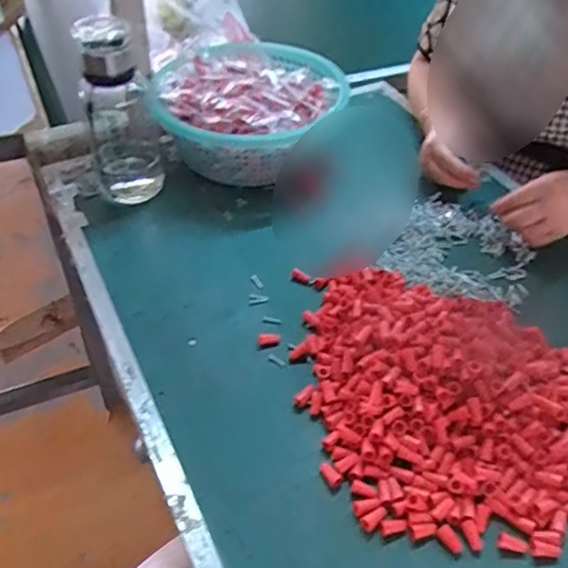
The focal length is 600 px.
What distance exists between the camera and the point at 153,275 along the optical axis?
2.318 ft

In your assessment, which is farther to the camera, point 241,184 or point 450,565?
point 241,184

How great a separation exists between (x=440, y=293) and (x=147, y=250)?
35.8 centimetres

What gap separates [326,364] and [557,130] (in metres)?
0.479

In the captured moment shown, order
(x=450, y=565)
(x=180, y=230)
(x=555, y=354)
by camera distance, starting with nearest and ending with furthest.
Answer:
(x=450, y=565) < (x=555, y=354) < (x=180, y=230)

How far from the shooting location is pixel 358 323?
619 mm

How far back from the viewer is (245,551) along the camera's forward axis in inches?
19.61

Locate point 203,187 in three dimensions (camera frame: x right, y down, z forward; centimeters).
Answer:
(-11.3, -13.5, 83.9)

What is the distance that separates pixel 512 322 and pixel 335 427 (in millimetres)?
246

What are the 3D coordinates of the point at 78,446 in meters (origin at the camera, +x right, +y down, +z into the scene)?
(-0.471, 0.372, 1.366)

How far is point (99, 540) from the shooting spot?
1.265 metres

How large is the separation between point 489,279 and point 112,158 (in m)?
0.517

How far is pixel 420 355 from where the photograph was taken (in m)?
0.583

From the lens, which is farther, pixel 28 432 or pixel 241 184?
pixel 28 432

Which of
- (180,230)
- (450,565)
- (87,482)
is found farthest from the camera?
(87,482)

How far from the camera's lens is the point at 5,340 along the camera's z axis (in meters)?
1.362

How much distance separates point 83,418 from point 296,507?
3.258 feet

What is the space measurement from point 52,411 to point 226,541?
99.1 centimetres

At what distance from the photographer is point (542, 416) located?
0.557 metres

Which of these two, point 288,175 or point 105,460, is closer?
point 288,175

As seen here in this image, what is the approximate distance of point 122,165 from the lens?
80.6 cm

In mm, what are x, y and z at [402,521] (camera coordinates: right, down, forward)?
(101, 202, 508)

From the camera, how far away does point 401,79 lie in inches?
43.50
